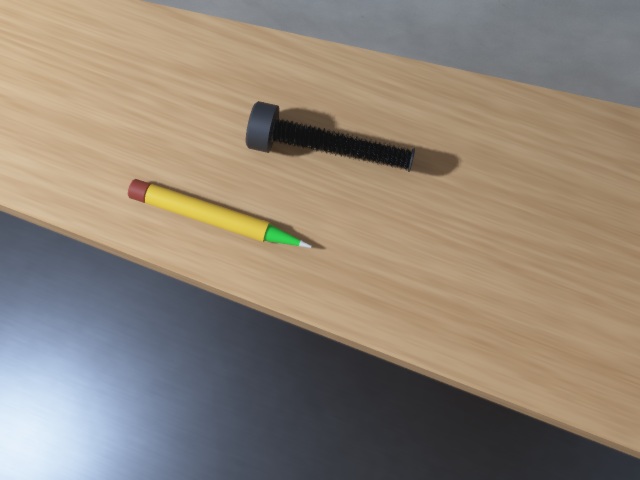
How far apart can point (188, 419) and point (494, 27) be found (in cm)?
95.8

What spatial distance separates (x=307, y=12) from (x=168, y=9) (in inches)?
4.00

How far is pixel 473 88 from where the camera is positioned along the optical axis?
0.563 metres

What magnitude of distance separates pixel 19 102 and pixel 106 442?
2.823ft

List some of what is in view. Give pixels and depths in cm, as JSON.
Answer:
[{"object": "marker", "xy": [210, 213], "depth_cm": 52.9}]

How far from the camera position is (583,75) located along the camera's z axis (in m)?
0.536

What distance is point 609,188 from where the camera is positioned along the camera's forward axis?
54.6cm

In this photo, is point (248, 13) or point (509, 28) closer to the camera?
point (509, 28)

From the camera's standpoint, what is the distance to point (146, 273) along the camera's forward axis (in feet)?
4.524

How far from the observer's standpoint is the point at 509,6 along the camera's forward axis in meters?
0.482

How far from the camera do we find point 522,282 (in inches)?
20.88

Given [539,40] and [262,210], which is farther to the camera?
[262,210]

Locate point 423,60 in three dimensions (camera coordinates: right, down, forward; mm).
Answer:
(68, -119, 567)

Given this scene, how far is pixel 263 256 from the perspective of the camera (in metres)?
0.535

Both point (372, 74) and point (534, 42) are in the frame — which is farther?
point (372, 74)

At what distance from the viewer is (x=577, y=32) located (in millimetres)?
491

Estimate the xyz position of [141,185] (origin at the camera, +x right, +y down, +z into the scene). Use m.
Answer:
(-0.111, -0.034, 0.534)

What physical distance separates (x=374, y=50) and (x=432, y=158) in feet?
0.275
